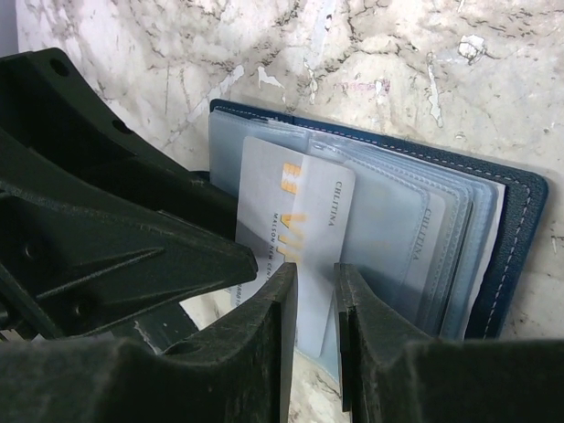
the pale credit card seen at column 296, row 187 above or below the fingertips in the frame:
above
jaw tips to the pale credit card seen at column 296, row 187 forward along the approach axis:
3.0 cm
